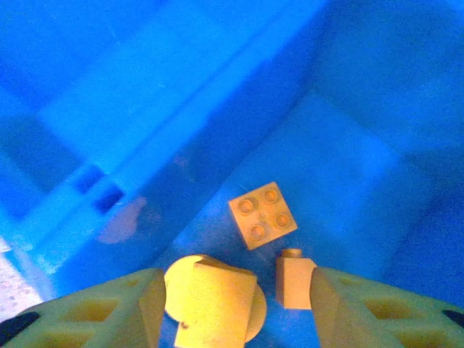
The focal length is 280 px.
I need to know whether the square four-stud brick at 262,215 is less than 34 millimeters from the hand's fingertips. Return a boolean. false
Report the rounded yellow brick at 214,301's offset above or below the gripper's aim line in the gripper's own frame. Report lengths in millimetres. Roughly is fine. down by 39
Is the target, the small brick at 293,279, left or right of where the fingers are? right
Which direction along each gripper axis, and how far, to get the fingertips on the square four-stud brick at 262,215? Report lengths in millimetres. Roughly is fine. right by 16, down by 23, forward by 72
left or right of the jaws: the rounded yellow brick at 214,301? left
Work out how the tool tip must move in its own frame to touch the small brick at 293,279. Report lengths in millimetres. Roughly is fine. right by 34, down by 54, forward by 53
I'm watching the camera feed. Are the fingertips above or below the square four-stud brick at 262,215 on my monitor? below
